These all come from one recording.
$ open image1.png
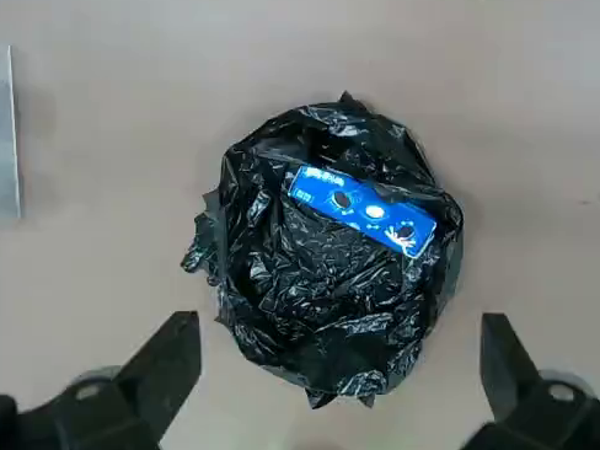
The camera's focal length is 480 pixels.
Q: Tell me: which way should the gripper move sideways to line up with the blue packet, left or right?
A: Right.
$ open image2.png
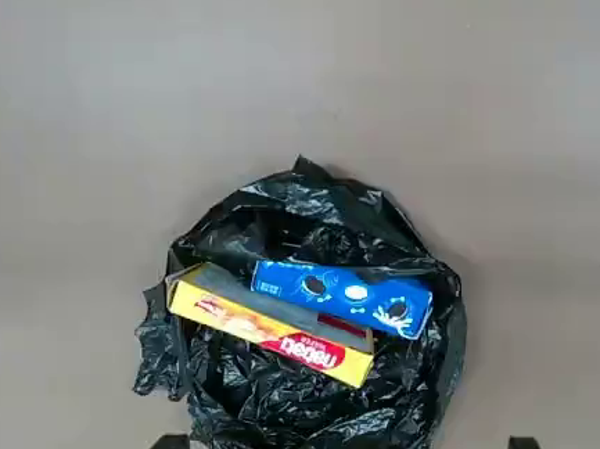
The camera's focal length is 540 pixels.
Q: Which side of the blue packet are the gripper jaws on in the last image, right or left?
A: Left.
